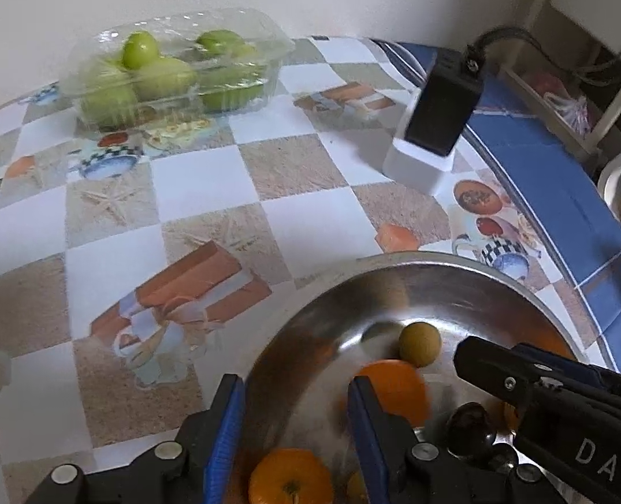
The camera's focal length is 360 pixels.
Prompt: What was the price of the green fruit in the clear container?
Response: The price of the green fruit cannot be determined from the photo.

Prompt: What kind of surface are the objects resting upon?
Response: The objects rest upon a surface with a checkered covering decorated with printed illustrations.

Prompt: Which of pixel (x=356, y=28) or the blurred orange at (x=393, y=389) is the shorter distance from the camera?
Response: The blurred orange at (x=393, y=389), I think.

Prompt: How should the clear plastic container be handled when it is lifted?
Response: Grip it gently to avoid crushing it.

